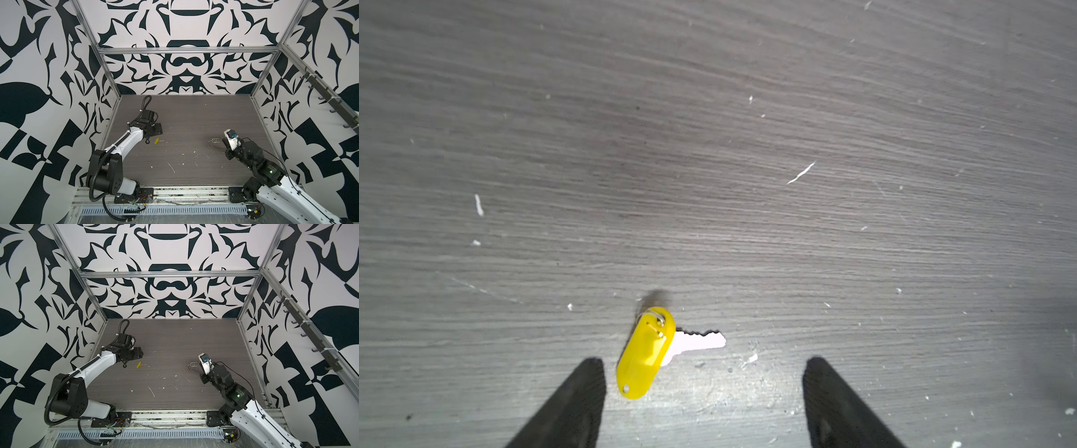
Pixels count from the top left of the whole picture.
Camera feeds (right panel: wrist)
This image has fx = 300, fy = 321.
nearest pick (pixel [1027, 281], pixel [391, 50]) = pixel [391, 50]
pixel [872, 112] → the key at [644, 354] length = 0.213 metres
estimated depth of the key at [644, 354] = 0.166 metres
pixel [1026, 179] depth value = 0.273 metres
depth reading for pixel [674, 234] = 0.180 metres
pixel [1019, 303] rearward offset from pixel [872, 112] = 0.058 metres
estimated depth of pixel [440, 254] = 0.144 metres
